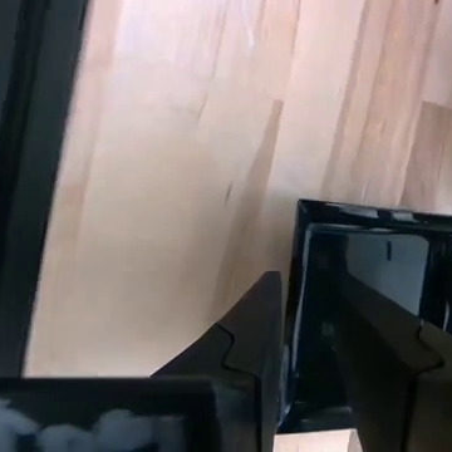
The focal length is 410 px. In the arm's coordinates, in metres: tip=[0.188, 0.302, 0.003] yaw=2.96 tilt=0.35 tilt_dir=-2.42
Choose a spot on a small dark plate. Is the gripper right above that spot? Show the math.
Small dark plate: pixel (413, 252)
Where the gripper would land: (316, 292)
Offset right in the image ≈ 0.027 m
Offset up in the image ≈ 0.010 m
Image right, in the arm's axes = (cos(yaw), sin(yaw)) = (cos(2.96), sin(2.96)) = (-0.984, 0.181)
Image up, in the arm's axes = (-sin(yaw), cos(yaw)) = (-0.181, -0.984)
Move = offset right × image right + offset up × image up = 0.027 × (-0.984, 0.181) + 0.010 × (-0.181, -0.984) = (-0.028, -0.005) m
New position = tip + move = (0.188, 0.302) + (-0.028, -0.005) = (0.160, 0.297) m
Distance to move = √((-0.028)² + (-0.005)²) = 0.028 m
Lined up (within 0.02 m)? 0.028 ≥ 0.02, so no
